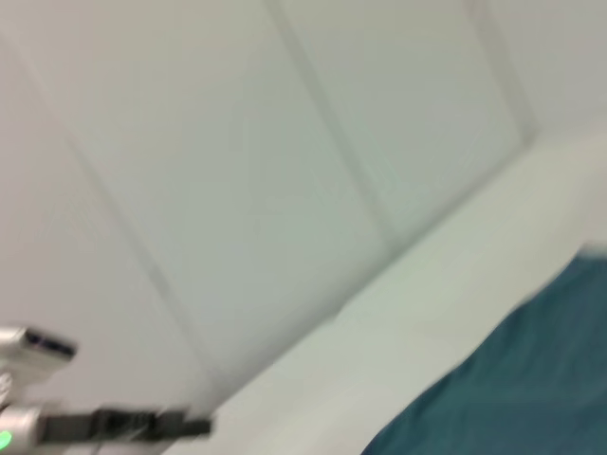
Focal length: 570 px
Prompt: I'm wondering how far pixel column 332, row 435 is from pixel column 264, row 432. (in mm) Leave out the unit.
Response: 136

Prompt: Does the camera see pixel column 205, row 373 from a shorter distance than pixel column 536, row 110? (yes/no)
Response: yes

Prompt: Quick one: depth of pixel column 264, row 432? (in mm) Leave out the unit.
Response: 766

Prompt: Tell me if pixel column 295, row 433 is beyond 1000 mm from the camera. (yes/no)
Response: no

